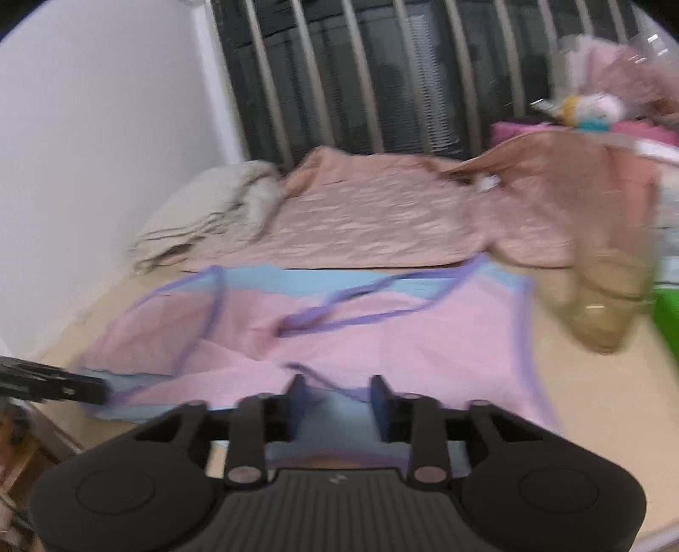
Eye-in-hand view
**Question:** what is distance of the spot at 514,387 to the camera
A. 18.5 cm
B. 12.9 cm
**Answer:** A.

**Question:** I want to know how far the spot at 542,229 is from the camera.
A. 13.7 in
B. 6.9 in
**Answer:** A.

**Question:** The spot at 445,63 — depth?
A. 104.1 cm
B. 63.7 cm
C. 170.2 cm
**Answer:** B.

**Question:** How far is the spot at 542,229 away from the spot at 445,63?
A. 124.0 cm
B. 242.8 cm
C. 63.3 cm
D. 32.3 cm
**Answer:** C.

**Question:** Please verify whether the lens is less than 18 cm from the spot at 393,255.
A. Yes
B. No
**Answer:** B.

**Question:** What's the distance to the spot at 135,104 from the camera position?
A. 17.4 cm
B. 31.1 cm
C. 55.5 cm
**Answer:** C.

